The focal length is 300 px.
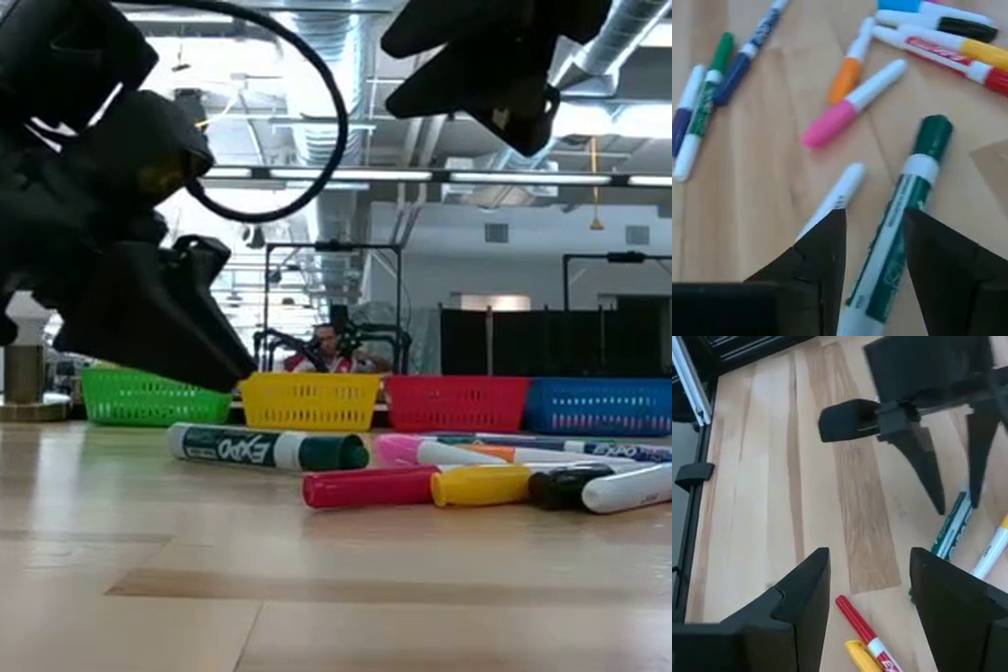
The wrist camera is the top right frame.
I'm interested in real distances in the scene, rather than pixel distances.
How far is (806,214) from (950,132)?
0.087 metres

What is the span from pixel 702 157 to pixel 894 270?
0.144 meters

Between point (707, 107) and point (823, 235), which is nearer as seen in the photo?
point (823, 235)

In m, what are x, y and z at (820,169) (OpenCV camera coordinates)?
(-0.011, 0.001, 0.175)

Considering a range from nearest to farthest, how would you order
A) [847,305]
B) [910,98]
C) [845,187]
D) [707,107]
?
[847,305]
[845,187]
[910,98]
[707,107]

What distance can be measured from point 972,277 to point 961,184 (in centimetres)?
9.9

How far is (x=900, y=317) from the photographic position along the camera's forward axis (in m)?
0.126

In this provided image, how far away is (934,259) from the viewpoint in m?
0.077

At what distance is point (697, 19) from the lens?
30.0 centimetres

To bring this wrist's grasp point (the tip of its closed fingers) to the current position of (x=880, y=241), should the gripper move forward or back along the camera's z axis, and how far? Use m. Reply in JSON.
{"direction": "forward", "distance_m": 0.021}

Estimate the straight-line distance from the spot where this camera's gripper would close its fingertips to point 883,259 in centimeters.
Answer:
2.5

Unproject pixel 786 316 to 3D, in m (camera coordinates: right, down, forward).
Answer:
(-0.007, 0.019, 0.039)

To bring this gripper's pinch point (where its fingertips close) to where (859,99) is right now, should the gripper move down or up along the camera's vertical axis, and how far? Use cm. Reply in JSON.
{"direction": "up", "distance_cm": 6.1}

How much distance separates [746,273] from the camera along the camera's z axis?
15.1cm

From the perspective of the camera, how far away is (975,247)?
0.074 m

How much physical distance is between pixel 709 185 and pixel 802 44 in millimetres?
132

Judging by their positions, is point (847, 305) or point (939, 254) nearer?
point (939, 254)

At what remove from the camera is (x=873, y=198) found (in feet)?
0.517

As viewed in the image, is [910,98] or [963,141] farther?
[910,98]

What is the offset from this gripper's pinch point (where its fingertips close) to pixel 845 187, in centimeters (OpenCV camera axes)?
(-1.1, -1.0, 4.7)

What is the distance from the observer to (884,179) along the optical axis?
162 millimetres

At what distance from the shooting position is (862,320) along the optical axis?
0.382 ft

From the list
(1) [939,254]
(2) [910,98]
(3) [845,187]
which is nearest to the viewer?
(1) [939,254]

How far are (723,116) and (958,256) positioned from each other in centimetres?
19.3

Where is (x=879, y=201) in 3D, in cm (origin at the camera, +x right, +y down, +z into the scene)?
(2.1, 1.8, 15.6)

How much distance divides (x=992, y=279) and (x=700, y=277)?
145 mm

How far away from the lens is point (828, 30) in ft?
0.802
